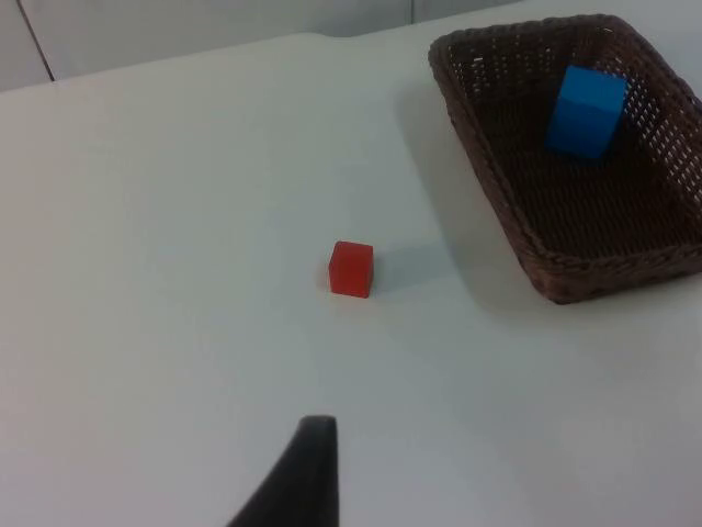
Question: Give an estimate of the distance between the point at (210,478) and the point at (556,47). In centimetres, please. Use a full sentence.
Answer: As the crow flies, the point at (210,478) to the point at (556,47) is 47.4 centimetres.

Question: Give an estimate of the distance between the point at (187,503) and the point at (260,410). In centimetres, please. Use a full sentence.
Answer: As the crow flies, the point at (187,503) to the point at (260,410) is 7.1 centimetres.

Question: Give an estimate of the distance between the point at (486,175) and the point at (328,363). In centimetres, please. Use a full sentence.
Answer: As the crow flies, the point at (486,175) to the point at (328,363) is 17.7 centimetres.

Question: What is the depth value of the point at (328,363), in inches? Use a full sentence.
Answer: Measured from the camera, the point at (328,363) is 18.1 inches away.

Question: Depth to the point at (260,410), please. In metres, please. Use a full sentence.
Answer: The point at (260,410) sits 0.439 metres from the camera.

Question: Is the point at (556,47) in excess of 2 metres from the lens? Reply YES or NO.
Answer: NO

